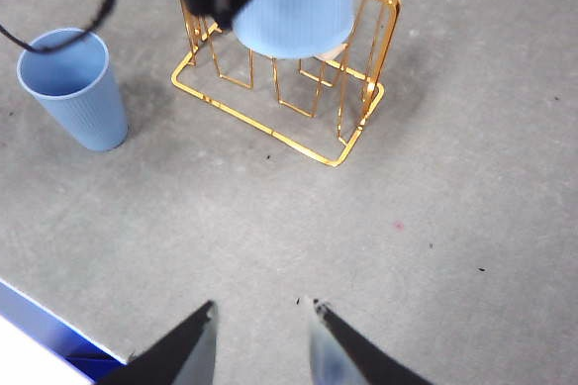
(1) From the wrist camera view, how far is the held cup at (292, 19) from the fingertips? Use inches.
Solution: 9.7
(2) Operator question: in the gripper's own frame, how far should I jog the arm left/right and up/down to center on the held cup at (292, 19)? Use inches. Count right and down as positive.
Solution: (0.6, -3.6)
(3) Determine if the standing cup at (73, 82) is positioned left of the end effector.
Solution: yes
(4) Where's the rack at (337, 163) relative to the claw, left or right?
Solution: right
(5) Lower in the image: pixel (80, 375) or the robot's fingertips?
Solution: pixel (80, 375)
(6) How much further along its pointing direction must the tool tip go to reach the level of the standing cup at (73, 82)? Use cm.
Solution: 38.2
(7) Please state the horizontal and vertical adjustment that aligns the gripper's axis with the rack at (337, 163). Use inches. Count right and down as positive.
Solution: (3.0, 1.6)
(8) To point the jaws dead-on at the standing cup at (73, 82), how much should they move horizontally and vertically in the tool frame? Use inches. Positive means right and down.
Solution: (-7.9, -1.7)
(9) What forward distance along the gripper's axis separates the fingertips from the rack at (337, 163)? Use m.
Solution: 0.375
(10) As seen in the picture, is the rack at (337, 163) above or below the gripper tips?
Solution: above
